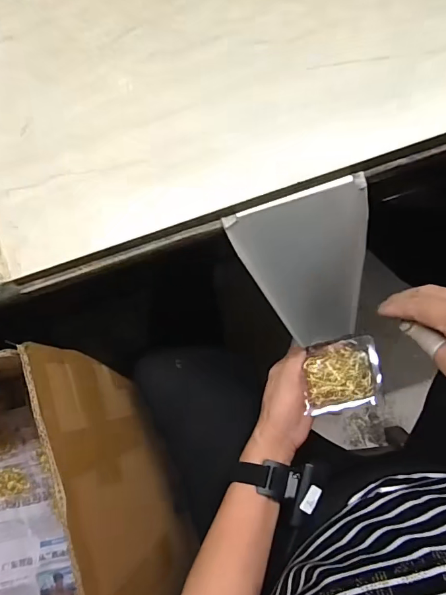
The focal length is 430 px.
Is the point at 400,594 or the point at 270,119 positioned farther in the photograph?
the point at 270,119

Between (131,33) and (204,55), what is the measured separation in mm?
61

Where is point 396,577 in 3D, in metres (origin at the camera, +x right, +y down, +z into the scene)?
(0.114, 0.184, 0.247)

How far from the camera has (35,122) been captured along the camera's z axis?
401 millimetres

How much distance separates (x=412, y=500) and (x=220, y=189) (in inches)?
11.92

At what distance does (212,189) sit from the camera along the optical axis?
1.223 ft

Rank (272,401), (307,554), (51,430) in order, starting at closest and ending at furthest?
(307,554)
(51,430)
(272,401)

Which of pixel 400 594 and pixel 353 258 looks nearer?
pixel 400 594

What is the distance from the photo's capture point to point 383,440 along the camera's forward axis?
0.988 m

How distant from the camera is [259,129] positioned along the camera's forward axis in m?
0.369

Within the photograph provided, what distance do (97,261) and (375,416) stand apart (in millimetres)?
846

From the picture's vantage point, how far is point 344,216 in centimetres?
37.1

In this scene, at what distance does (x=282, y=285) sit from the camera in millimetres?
418

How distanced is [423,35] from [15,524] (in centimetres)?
80.7

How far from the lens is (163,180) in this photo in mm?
383

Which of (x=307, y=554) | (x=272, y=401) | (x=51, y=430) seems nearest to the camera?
(x=307, y=554)

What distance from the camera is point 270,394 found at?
443 mm

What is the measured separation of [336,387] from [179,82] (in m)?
0.320

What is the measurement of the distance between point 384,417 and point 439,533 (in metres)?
0.777

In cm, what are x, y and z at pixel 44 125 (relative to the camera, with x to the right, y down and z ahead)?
(-14.1, -13.3, 39.9)

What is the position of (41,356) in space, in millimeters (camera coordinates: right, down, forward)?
(-167, 59, 421)

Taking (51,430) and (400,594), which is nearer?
(400,594)

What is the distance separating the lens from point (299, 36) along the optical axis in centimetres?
36.5
